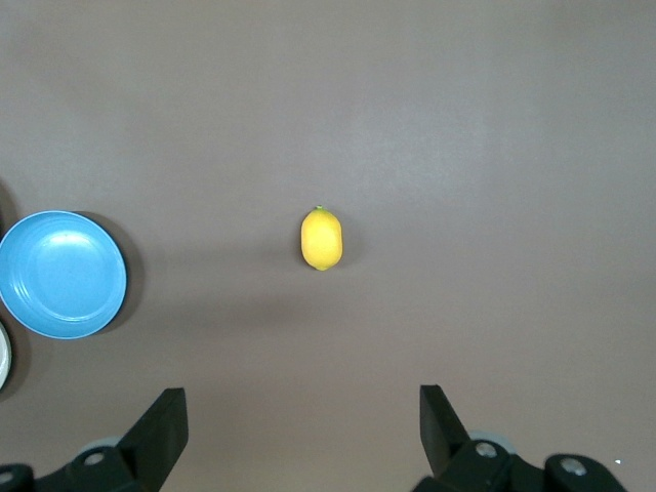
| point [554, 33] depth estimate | 561 millimetres |
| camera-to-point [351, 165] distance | 591 millimetres |
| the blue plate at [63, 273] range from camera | 612 millimetres |
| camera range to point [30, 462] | 664 millimetres |
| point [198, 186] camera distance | 599 millimetres |
